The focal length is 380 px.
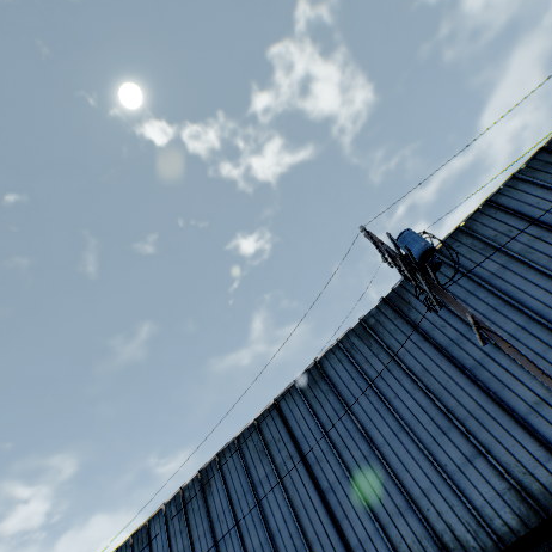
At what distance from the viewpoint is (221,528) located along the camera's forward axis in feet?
53.4

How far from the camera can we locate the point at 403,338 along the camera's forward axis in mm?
15860

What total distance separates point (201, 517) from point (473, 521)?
484 inches

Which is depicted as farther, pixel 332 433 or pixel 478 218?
pixel 478 218

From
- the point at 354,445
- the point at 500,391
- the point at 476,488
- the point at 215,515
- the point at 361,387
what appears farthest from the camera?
the point at 215,515

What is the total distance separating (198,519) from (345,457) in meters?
8.51

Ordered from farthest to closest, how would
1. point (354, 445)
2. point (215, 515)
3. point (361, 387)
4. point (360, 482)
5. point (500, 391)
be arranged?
point (215, 515) → point (361, 387) → point (354, 445) → point (360, 482) → point (500, 391)

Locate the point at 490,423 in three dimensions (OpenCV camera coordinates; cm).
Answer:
(696, 482, 1218)

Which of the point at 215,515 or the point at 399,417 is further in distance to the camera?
the point at 215,515

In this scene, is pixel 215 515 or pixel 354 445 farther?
pixel 215 515

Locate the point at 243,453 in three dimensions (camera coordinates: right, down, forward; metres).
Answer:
(-1.61, 8.71, 17.84)

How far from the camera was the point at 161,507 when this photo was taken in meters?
20.3

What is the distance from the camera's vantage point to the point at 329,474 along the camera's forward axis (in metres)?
14.6

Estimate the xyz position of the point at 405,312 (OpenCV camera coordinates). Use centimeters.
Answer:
(554, 162, 1648)

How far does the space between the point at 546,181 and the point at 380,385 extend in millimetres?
10264

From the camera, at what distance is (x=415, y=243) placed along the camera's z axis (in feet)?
30.7

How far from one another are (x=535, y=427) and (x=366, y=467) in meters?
5.73

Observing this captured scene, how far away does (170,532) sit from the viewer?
18.0 metres

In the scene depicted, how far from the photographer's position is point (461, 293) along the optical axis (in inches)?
605

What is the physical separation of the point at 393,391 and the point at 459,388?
7.92 feet

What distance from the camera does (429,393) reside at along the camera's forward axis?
13.8 m

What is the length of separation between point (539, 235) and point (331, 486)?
12273 mm

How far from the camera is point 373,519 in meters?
12.6
